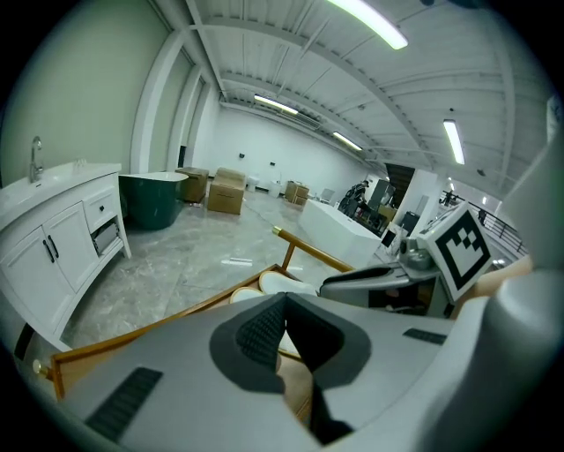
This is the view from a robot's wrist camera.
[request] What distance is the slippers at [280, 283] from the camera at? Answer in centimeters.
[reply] approximately 35.5 centimeters
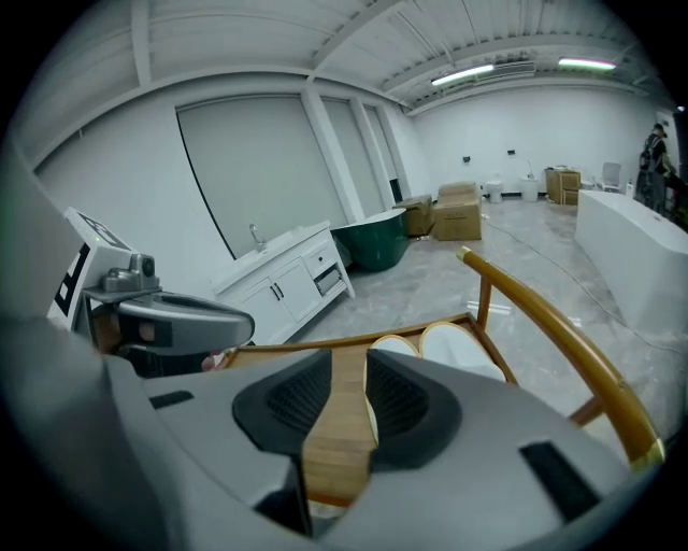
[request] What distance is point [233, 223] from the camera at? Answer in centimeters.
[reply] approximately 131.8 centimeters
